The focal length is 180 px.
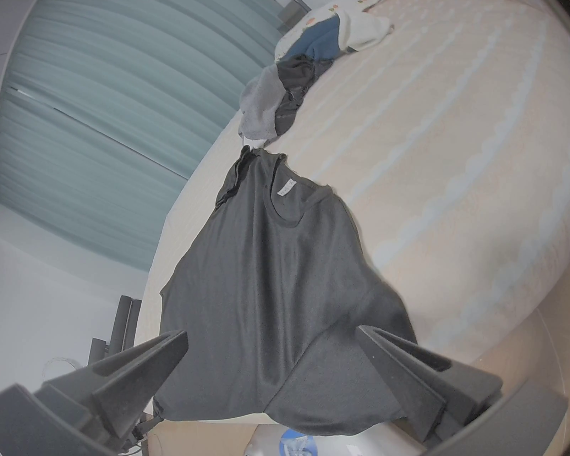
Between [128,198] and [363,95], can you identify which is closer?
[363,95]

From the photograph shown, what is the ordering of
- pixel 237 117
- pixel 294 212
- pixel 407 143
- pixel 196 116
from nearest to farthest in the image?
pixel 407 143 → pixel 294 212 → pixel 237 117 → pixel 196 116

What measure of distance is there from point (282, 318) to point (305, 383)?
7.0cm

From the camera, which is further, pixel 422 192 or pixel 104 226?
pixel 104 226

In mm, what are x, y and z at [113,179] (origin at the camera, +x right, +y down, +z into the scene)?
(-1673, -514, 1350)

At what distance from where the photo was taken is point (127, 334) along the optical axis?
1474 millimetres

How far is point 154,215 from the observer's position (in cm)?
175.2

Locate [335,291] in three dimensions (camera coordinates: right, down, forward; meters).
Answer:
(0.046, 0.055, 0.156)

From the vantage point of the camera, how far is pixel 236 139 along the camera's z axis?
69.8 cm

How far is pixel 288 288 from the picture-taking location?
0.643ft

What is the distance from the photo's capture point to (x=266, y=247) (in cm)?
25.7

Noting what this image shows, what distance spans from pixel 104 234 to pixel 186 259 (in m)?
2.280

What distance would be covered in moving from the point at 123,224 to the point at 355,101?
245.9 cm

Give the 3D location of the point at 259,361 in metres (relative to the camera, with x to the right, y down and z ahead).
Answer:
(-0.024, 0.143, 0.169)

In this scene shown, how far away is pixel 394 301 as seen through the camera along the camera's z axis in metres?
0.120

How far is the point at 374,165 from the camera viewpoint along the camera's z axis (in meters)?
0.192

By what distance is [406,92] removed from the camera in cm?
19.5

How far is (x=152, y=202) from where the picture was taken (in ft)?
5.417

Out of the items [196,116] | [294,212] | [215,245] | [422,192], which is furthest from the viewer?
[196,116]

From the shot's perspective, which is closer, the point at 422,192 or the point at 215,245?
the point at 422,192

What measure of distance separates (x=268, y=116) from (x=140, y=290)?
2.871 metres

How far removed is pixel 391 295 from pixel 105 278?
2.996 m

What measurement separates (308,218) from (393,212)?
9.1 centimetres
